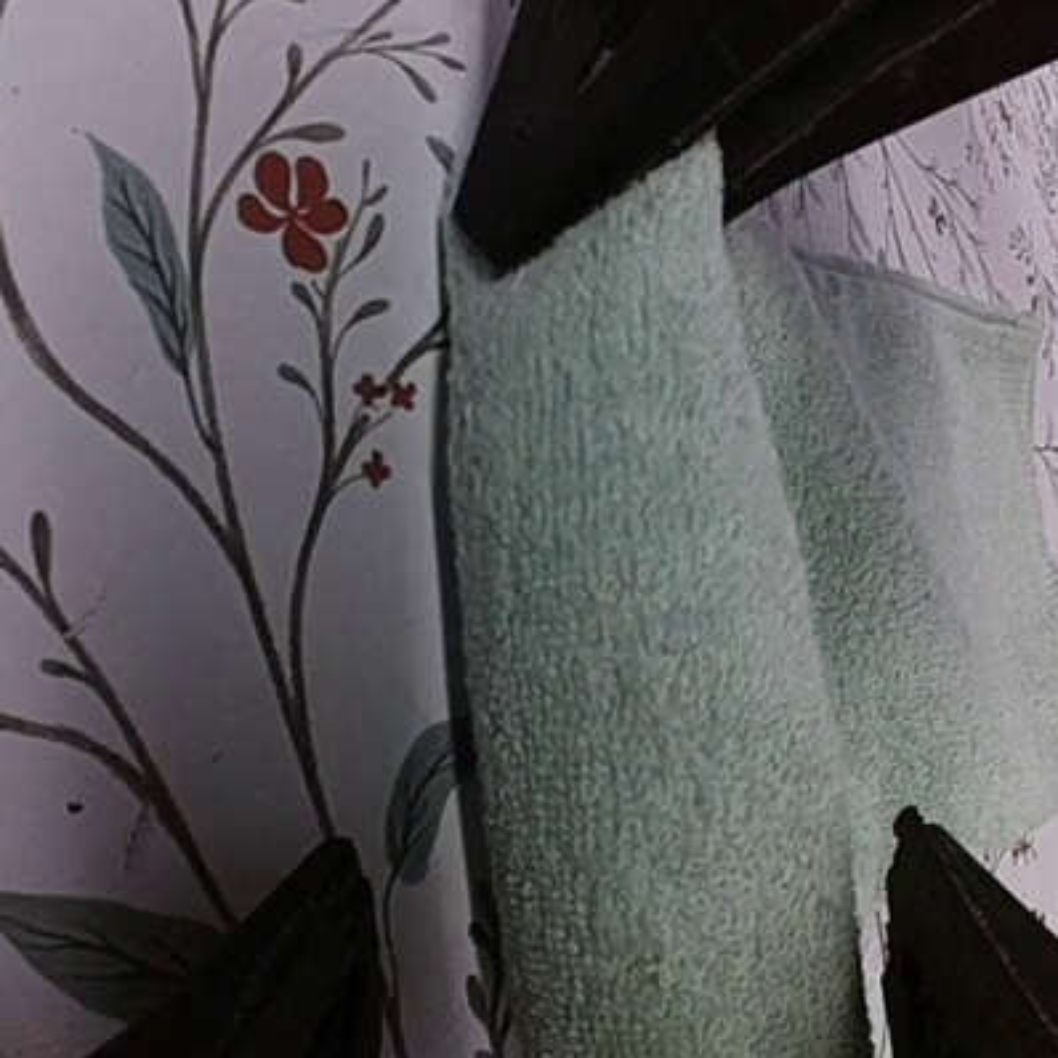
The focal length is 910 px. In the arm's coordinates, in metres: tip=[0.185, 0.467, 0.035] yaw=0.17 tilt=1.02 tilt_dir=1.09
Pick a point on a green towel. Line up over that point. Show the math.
Green towel: at (772, 615)
Spot straight below the gripper: (633, 880)
Offset right in the picture: about 0.006 m
Offset up in the picture: about 0.029 m
Picture right, in the arm's axes = (cos(yaw), sin(yaw)) = (cos(0.17), sin(0.17)) = (0.986, 0.169)
Picture up, in the arm's axes = (-sin(yaw), cos(yaw)) = (-0.169, 0.986)
Move = offset right * picture right + offset up * picture up = 0.006 * (0.986, 0.169) + 0.029 * (-0.169, 0.986) = (0.001, 0.030) m
Goal = tip + move = (0.185, 0.467) + (0.001, 0.030) = (0.186, 0.497) m
Distance to move = sqrt(0.001^2 + 0.030^2) = 0.030 m
Lined up before moving (within 0.02 m)? 0.030 >= 0.02, so no
